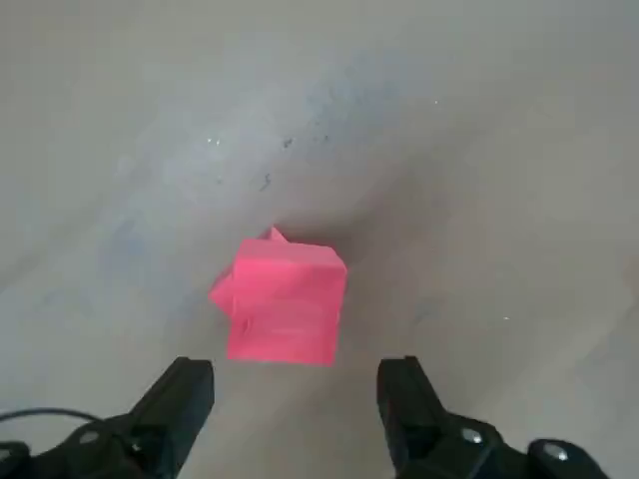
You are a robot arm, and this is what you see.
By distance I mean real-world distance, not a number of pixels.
<question>How far are pixel [30, 82] and pixel [436, 134] from each other? No need to be exact.</question>
<answer>approximately 13 inches</answer>
<question>Let me know how far beyond pixel [42, 64] pixel [535, 147] sits along the viewing direction. No need to be exact.</question>
<answer>approximately 2 inches</answer>
<question>8.7 inches: is pixel [476, 150] farther than that from the camera? Answer yes or no.</question>
<answer>yes</answer>
